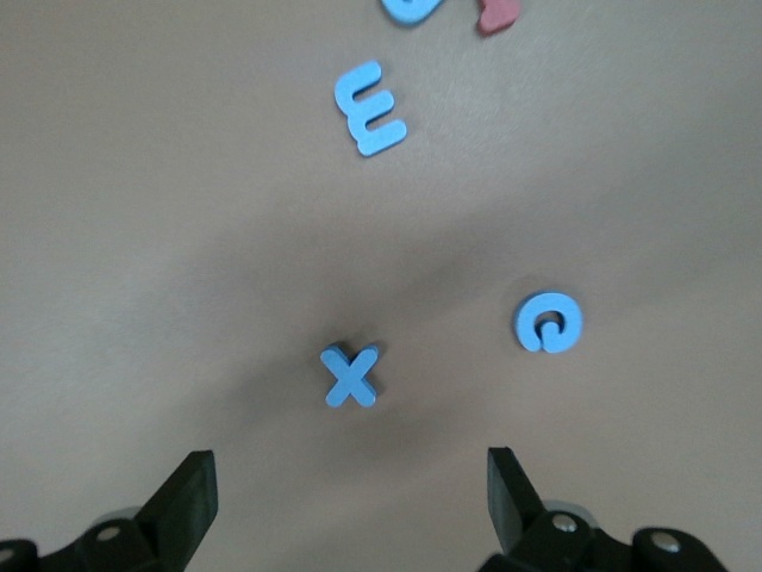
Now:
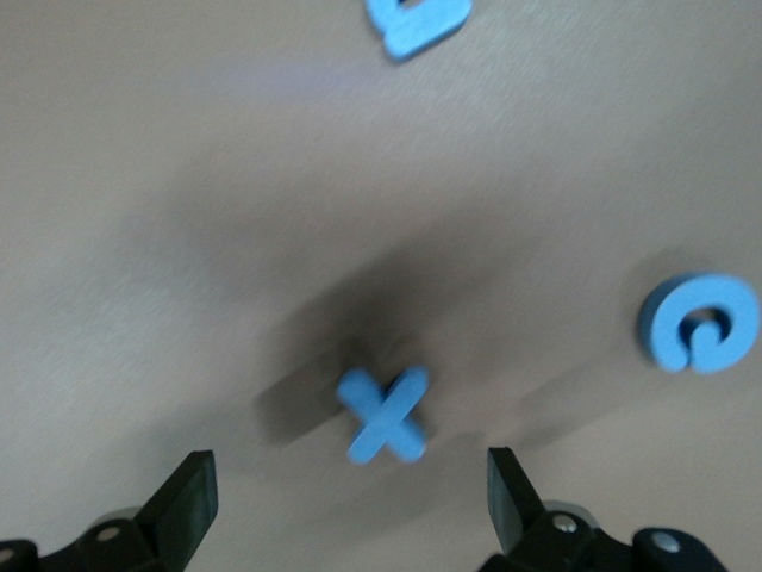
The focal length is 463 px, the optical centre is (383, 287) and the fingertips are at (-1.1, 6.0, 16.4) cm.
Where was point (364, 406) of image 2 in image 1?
[337, 368]
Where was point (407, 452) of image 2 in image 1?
[364, 400]
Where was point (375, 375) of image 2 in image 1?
[344, 350]
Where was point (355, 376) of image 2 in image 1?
[332, 349]
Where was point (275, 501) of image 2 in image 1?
[275, 433]
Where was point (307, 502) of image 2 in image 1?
[296, 434]
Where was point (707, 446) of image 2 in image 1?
[558, 401]
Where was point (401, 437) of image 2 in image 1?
[361, 390]
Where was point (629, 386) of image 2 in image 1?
[507, 360]
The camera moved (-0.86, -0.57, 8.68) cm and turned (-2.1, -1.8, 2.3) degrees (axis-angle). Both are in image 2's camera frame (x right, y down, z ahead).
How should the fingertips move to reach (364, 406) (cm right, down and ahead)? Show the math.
Match in image 1: (337, 368)
Lens distortion: small
Corrected for the turn = (337, 368) rotated by (2.1, 1.8, -2.3) degrees = (355, 352)
Parallax in y = 352 - 406 = -54 px
Pixels from centre = 352 - 287 = 65 px
Depth = (focal length · move down - pixels from centre · move ahead) / parallax = (463 · (-0.57) - 65 · 8.68) / (-54) = (-263.91 - 564.2) / (-54) = -828.11 / (-54) = 15.3 cm
Right of the camera = (x - centre x) · depth / focal length = (364 - 383) · 15.3 / 463 = -0.6 cm
Down from the camera = (y - centre y) · depth / focal length = (406 - 287) · 15.3 / 463 = 3.9 cm
From the fingertips = (right, down, depth) - fingertips = (-0.6, 3.9, 15.3) - (-1.1, 6.0, 16.4) = (0.5, -2.1, -1.1) cm
Would the fingertips close on that exact spot? no
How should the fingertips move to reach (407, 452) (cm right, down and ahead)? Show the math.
Match in image 1: (364, 400)
Lens distortion: small
Corrected for the turn = (364, 400) rotated by (2.1, 1.8, -2.3) degrees = (383, 382)
Parallax in y = 382 - 452 = -70 px
Pixels from centre = 382 - 287 = 95 px
Depth = (focal length · move down - pixels from centre · move ahead) / parallax = (463 · (-0.57) - 95 · 8.68) / (-70) = (-263.91 - 824.6) / (-70) = -1088.51 / (-70) = 15.6 cm
Right of the camera = (x - centre x) · depth / focal length = (407 - 383) · 15.6 / 463 = 0.8 cm
Down from the camera = (y - centre y) · depth / focal length = (452 - 287) · 15.6 / 463 = 5.6 cm
From the fingertips = (right, down, depth) - fingertips = (0.8, 5.6, 15.6) - (-1.1, 6.0, 16.4) = (1.9, -0.4, -0.8) cm
Would the fingertips close on that exact spot? yes
